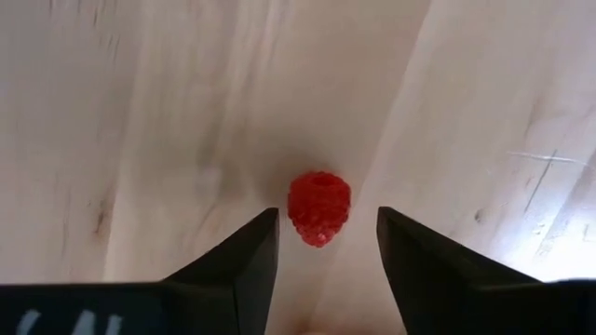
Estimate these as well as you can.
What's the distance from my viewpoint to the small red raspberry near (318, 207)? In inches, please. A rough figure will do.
About 4in.
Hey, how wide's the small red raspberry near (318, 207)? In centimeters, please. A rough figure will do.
About 2cm.
